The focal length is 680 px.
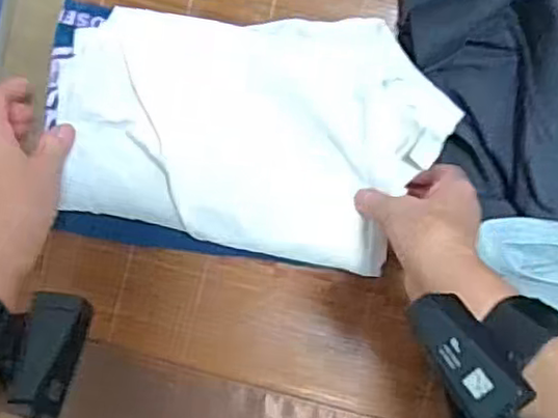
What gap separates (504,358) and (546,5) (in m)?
0.287

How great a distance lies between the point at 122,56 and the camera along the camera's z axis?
52.4cm

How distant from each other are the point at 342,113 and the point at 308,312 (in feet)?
0.588

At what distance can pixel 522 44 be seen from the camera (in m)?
0.529

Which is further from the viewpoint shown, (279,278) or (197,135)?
(279,278)

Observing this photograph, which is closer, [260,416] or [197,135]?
[197,135]

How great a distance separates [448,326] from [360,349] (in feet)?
0.813

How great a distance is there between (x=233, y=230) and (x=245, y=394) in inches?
6.24

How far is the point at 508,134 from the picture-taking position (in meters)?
0.552

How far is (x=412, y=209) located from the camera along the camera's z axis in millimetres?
447

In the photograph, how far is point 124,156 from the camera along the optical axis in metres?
0.531

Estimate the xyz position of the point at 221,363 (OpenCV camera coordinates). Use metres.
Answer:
(-0.051, 0.136, 0.595)

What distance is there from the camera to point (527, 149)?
0.544 metres

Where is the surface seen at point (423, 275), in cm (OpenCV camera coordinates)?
(8.9, 4.1, 42.4)

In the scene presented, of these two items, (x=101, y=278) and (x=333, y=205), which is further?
(x=101, y=278)

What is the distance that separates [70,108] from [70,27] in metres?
0.066

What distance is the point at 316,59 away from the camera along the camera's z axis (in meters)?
0.519

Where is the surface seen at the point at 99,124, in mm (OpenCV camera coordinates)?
(-141, -65, 532)

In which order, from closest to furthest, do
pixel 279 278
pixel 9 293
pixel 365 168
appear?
1. pixel 9 293
2. pixel 365 168
3. pixel 279 278

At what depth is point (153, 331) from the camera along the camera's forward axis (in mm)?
596

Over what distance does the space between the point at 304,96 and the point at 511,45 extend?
0.530ft

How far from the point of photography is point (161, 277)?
59.7cm

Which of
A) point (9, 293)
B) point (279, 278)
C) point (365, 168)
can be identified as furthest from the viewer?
point (279, 278)
